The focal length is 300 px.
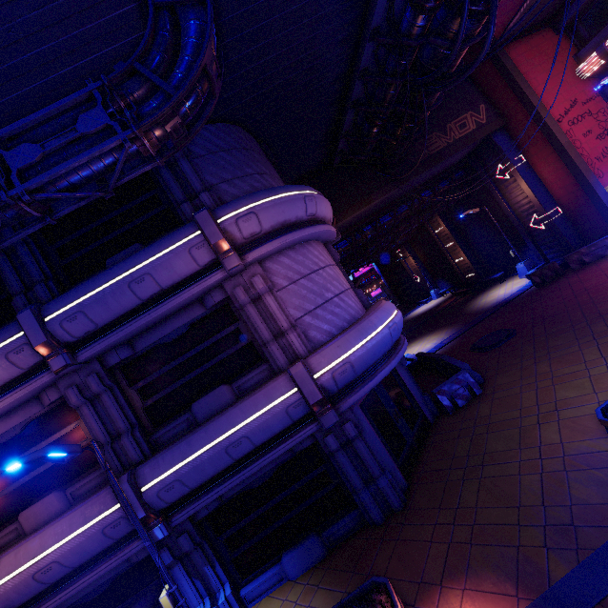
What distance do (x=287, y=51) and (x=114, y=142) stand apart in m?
6.67

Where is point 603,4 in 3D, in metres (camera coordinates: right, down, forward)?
(15.28, -15.28, 15.55)

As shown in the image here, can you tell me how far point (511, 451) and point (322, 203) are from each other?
8.71 m

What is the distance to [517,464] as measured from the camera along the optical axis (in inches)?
283

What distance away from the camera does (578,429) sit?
23.3 feet

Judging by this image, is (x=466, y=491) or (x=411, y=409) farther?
(x=411, y=409)

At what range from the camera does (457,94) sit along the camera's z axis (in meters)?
18.7

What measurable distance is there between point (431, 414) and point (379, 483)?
4.09m

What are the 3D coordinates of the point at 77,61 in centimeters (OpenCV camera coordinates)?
(-477, -511, 642)

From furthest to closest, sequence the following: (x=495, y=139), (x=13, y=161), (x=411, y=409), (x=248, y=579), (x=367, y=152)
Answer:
(x=495, y=139) > (x=367, y=152) > (x=411, y=409) > (x=248, y=579) > (x=13, y=161)

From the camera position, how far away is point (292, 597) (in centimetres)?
744

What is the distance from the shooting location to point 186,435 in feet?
25.5

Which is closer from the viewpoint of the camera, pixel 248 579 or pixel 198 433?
pixel 198 433

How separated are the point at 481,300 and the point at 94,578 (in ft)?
80.9

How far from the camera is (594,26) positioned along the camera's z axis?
16267 millimetres

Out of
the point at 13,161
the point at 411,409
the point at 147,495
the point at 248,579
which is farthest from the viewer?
the point at 411,409

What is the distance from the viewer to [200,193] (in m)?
8.62

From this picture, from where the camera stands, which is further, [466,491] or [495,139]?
[495,139]

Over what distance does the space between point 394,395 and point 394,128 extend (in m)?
12.3

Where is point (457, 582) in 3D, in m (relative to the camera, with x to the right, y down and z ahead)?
(2.81, 5.08, 5.56)

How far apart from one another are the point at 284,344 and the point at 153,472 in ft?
14.2

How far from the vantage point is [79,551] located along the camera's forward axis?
6.94 meters

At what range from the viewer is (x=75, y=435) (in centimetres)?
836
